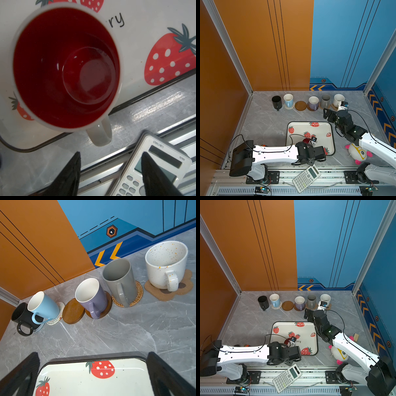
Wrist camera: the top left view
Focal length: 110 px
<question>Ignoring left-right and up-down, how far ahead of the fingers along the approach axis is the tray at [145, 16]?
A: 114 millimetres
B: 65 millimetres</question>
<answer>A: 114 millimetres</answer>
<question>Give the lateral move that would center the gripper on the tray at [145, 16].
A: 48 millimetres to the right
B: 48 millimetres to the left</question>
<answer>A: 48 millimetres to the right</answer>
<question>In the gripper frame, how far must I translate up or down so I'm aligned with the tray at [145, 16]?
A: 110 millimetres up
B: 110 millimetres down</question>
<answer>A: 110 millimetres up</answer>
